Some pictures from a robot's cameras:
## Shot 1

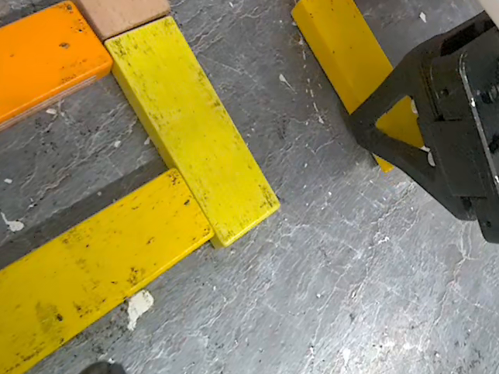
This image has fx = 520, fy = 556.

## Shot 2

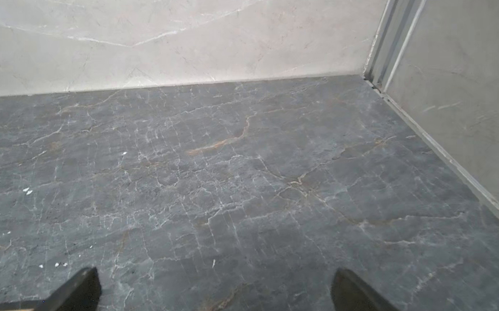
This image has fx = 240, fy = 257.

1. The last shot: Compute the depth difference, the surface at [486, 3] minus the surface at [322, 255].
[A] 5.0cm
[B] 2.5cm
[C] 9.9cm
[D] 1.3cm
[C] 9.9cm
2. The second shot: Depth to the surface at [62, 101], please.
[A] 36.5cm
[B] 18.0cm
[A] 36.5cm
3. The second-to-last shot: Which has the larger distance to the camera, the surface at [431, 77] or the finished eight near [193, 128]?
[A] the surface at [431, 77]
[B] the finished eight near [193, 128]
[B] the finished eight near [193, 128]
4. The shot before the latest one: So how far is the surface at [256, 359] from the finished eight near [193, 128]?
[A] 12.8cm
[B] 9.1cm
[B] 9.1cm
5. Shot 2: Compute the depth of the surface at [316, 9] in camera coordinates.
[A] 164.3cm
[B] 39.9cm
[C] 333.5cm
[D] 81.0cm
[B] 39.9cm
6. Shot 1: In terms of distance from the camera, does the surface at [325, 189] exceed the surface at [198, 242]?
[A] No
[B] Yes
[B] Yes
